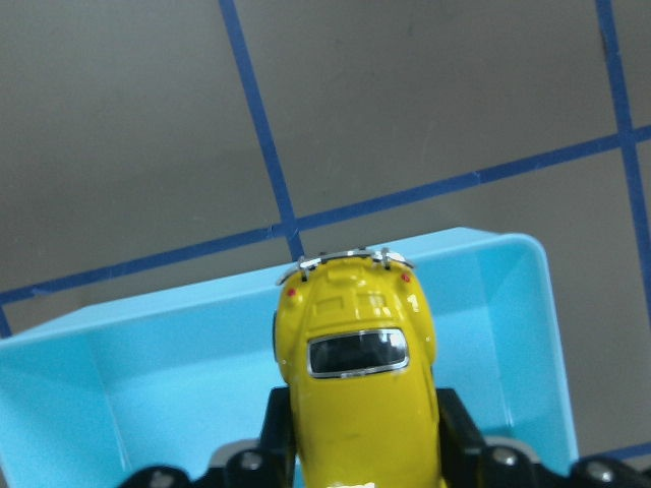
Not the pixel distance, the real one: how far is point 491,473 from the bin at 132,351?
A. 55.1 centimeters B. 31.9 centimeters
B
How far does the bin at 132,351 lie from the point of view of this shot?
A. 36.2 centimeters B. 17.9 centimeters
A
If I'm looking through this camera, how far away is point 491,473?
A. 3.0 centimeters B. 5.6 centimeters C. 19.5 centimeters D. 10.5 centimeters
D
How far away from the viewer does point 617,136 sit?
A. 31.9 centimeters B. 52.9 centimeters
A
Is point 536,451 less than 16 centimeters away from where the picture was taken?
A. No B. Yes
A
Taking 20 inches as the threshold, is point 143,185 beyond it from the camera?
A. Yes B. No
B
